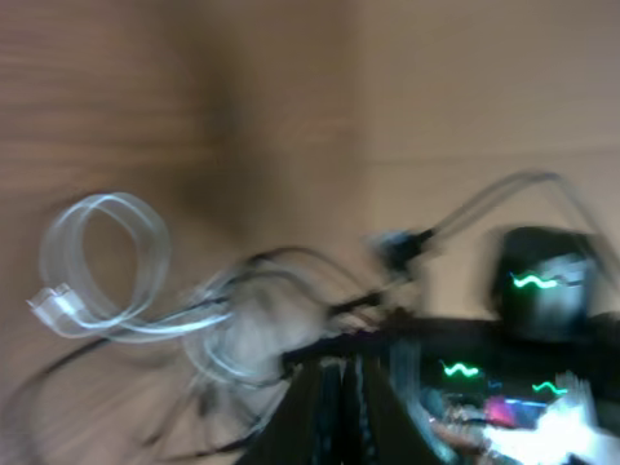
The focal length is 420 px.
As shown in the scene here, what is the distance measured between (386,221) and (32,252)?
75.6 cm

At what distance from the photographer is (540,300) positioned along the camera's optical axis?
235 mm

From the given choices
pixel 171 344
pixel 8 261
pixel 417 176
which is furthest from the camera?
pixel 417 176

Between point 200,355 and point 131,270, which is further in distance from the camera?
point 200,355

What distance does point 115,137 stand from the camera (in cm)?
33.1

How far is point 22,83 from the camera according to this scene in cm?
27.0

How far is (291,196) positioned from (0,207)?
369mm

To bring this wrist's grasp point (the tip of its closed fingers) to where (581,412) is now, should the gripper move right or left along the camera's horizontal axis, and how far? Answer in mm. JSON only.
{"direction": "right", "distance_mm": 158}

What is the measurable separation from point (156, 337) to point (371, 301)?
0.19 meters

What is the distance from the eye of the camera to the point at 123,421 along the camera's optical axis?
33.7 cm

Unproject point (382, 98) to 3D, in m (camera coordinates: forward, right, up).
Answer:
(0.872, 0.154, 0.280)

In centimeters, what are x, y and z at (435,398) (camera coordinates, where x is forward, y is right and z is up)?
(27.7, 8.5, -11.2)

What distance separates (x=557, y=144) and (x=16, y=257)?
2.714 ft

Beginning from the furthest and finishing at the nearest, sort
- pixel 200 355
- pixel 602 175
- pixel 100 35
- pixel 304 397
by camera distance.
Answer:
pixel 602 175
pixel 200 355
pixel 100 35
pixel 304 397

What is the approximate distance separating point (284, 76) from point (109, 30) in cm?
28.3

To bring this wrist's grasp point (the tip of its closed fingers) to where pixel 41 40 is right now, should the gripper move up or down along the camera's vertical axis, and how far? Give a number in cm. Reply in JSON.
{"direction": "up", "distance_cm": 15.7}

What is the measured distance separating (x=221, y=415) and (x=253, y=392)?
0.06 metres

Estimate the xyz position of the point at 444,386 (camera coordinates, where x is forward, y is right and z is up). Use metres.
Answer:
(0.275, 0.091, -0.104)

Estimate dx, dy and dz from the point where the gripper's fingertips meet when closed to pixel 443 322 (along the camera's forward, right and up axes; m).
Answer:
(0.200, 0.090, -0.031)

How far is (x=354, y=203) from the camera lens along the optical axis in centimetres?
83.6

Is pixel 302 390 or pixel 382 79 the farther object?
pixel 382 79

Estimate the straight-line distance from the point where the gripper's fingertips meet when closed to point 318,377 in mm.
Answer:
15

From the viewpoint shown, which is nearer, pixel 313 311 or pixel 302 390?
pixel 302 390

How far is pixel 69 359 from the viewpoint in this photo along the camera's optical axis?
0.975 ft

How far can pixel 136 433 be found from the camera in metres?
0.35

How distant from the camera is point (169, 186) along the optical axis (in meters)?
0.38

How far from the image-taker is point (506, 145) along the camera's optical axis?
0.79m
